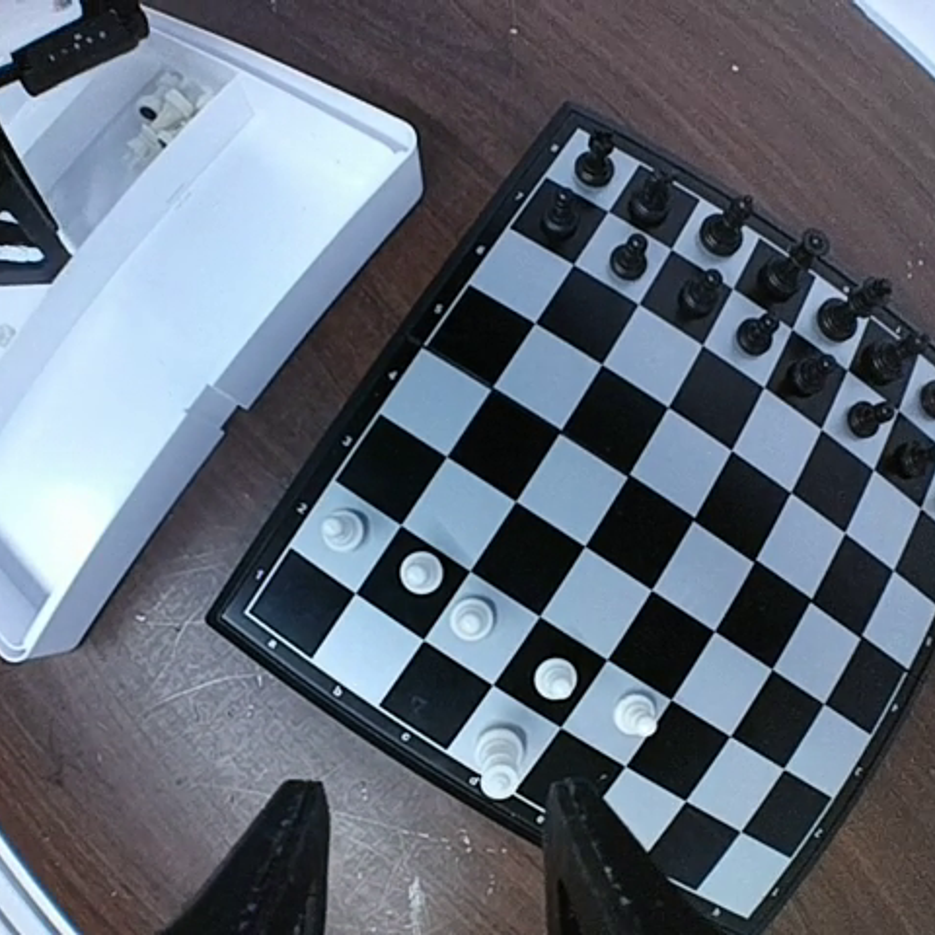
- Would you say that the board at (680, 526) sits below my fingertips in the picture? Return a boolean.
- False
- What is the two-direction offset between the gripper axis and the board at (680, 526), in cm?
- Right by 9.7 cm / down by 3.4 cm
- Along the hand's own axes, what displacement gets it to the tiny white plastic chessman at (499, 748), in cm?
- Right by 2.7 cm / down by 10.8 cm / forward by 11.0 cm
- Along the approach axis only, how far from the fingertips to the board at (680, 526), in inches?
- Around 5.9 in
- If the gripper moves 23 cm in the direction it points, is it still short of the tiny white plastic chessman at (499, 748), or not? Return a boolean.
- False
